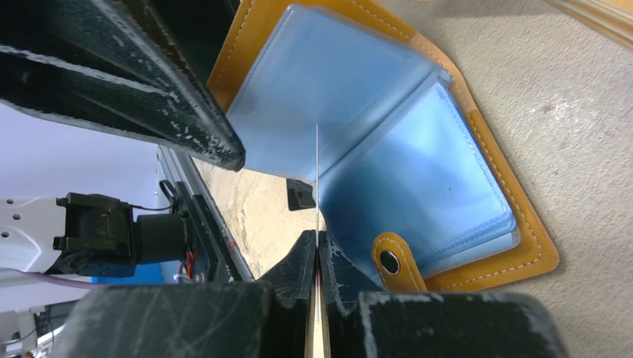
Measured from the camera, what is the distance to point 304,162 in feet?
0.51

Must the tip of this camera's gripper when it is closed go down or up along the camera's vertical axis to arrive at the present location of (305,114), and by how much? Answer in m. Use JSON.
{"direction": "up", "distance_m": 0.054}

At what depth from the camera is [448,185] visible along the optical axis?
0.12 metres

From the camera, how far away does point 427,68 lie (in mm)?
117

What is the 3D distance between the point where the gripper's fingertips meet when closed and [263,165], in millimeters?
43

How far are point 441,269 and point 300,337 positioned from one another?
87 millimetres

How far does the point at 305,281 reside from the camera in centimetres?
8.4

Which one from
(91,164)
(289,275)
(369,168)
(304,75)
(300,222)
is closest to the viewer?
(289,275)

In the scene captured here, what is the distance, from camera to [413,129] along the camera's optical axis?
126mm

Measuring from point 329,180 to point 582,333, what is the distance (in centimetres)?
10.9

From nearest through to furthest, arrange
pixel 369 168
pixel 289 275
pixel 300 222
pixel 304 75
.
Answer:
1. pixel 289 275
2. pixel 304 75
3. pixel 369 168
4. pixel 300 222

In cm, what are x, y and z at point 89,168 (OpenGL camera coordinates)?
(-43.2, 2.7, -59.4)

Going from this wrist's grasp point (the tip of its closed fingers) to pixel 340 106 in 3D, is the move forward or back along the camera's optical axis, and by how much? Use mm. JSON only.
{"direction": "back", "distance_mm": 20}

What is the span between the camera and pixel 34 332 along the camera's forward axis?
0.96 m

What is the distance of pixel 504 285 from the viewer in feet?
0.37

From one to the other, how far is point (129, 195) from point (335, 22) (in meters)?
0.69

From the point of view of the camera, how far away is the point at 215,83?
0.386 ft

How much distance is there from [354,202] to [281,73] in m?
0.07

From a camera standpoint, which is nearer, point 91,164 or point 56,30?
point 56,30

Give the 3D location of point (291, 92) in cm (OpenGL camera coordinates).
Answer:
(-1.1, 3.4, -12.0)

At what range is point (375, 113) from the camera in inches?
5.22

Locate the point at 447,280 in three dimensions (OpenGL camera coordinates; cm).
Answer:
(4.8, -3.7, -12.4)

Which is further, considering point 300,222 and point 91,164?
point 91,164

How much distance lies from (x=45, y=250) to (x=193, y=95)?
0.32m

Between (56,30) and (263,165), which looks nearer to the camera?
(56,30)

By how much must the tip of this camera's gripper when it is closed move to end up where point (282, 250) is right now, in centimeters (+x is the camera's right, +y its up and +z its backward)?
(-2.8, -2.5, -9.6)
